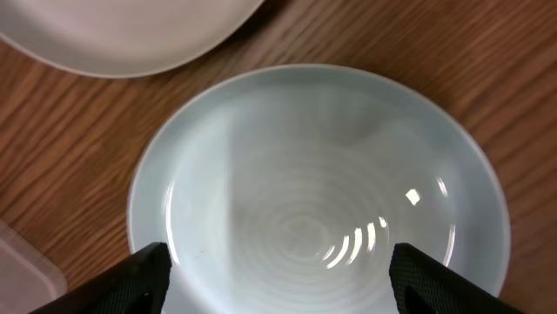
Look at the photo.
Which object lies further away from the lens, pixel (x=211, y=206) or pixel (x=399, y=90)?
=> pixel (x=211, y=206)
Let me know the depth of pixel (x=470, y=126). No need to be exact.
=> ~0.13 m
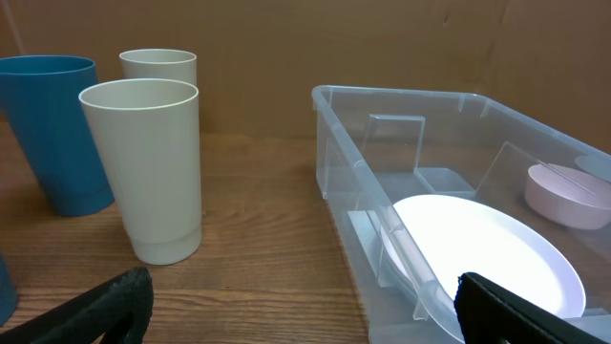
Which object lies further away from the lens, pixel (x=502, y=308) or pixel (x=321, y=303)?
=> pixel (x=321, y=303)
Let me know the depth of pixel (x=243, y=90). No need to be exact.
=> ~0.57 m
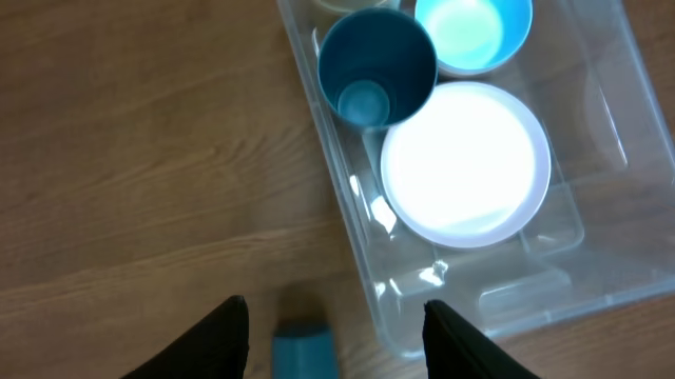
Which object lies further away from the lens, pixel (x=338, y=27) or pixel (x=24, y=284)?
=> pixel (x=24, y=284)
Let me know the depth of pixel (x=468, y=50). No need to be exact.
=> ~0.40 m
